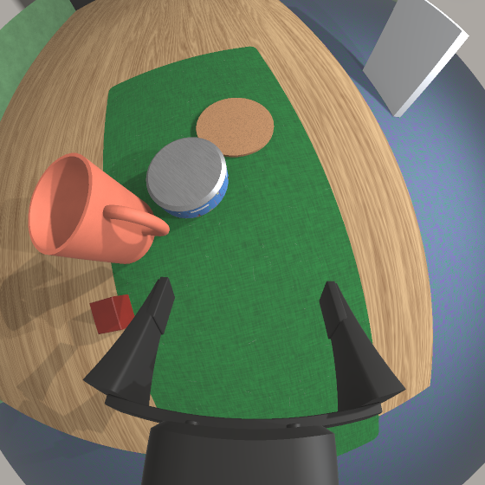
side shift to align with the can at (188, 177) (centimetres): 6 to the left
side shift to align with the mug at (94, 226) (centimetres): 11 to the left
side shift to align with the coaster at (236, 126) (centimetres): 2 to the left
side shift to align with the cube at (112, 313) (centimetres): 13 to the left
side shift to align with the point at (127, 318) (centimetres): 13 to the left
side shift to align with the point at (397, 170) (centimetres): 21 to the right
